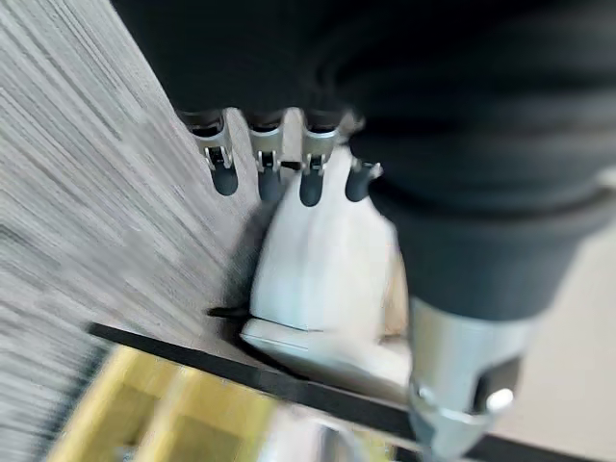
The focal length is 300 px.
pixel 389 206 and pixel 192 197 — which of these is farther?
pixel 192 197

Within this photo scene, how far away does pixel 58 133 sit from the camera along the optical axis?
528mm

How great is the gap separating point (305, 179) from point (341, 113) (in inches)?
3.32

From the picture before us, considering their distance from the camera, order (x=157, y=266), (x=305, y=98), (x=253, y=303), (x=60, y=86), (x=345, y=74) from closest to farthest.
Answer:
(x=345, y=74), (x=305, y=98), (x=60, y=86), (x=157, y=266), (x=253, y=303)

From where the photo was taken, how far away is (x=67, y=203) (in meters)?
0.546

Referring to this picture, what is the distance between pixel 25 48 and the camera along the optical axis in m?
0.480

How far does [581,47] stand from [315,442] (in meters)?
0.439

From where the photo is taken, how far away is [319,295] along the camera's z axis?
27.32 inches

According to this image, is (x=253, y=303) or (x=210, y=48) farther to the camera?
(x=253, y=303)

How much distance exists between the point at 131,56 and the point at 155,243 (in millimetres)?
394

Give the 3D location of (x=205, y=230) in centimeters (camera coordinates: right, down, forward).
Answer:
(-29.0, -4.7, 79.7)

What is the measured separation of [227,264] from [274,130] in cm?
76.0

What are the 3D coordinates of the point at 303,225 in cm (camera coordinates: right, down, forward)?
(-2.9, -6.0, 80.3)

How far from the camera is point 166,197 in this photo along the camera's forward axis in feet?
2.310

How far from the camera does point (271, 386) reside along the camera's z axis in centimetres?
35.3

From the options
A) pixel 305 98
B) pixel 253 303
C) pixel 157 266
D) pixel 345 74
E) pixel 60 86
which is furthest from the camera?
pixel 253 303

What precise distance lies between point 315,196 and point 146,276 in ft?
2.068

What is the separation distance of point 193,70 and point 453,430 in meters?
0.112

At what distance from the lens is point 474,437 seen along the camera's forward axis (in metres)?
0.119

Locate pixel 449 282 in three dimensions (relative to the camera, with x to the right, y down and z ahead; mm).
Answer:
(28, 7, 61)

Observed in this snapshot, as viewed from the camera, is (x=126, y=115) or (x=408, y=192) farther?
(x=126, y=115)

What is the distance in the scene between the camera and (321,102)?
0.236 ft

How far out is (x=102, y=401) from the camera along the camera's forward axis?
508 millimetres
